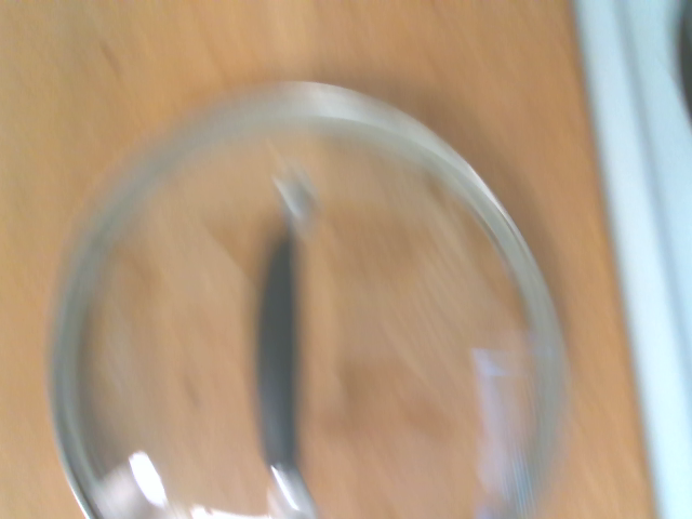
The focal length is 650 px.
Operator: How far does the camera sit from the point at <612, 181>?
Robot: The estimated depth of the point at <612, 181> from the camera is 22.8 cm.
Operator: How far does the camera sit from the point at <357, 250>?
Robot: The estimated depth of the point at <357, 250> from the camera is 24.1 cm.
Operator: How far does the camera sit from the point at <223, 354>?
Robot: The estimated depth of the point at <223, 354> from the camera is 24.6 cm.
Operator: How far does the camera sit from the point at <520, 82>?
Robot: The estimated depth of the point at <520, 82> from the camera is 23.0 cm.
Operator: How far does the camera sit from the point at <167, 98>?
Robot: The estimated depth of the point at <167, 98> from the camera is 24.3 cm.
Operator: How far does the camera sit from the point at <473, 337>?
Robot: The estimated depth of the point at <473, 337> from the camera is 23.6 cm.
